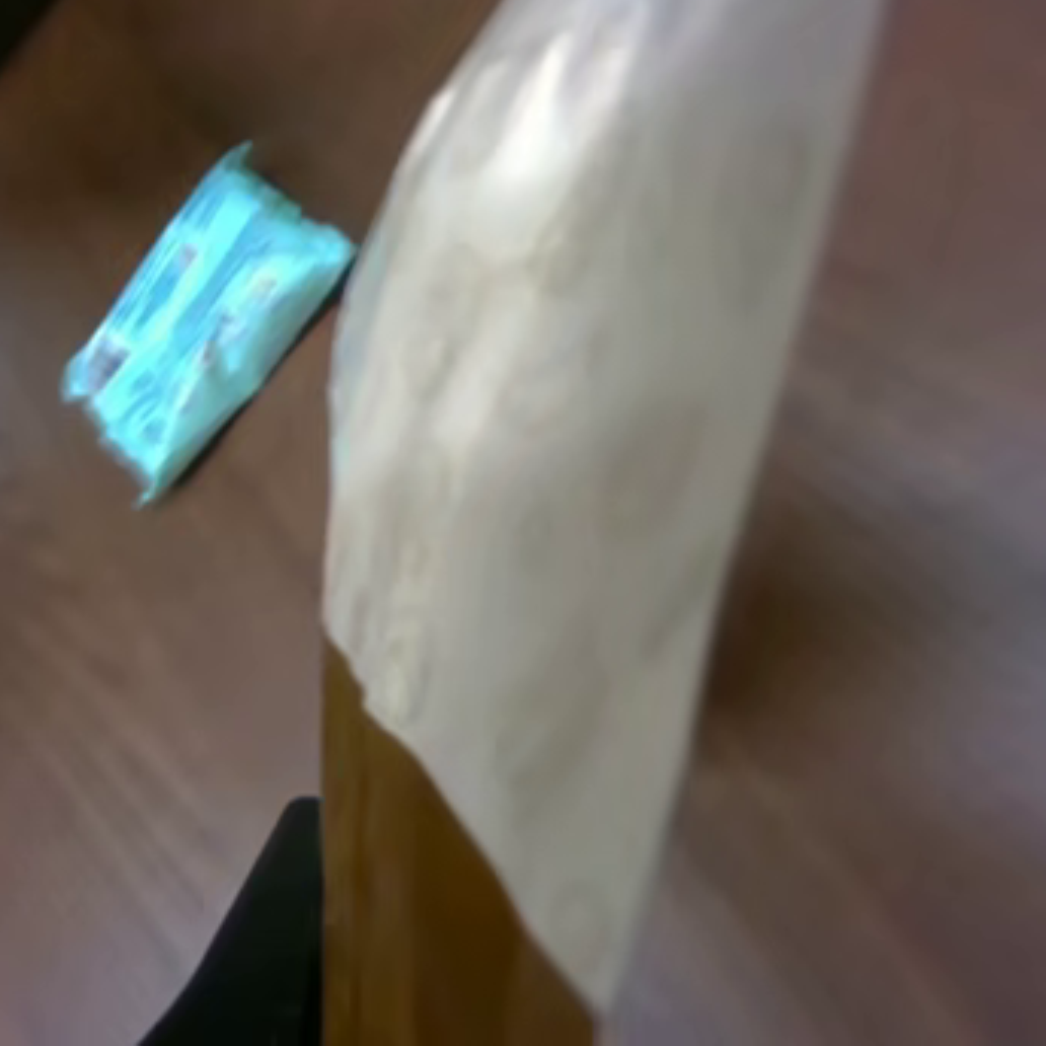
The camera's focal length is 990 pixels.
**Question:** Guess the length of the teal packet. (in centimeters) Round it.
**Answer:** 12 centimetres

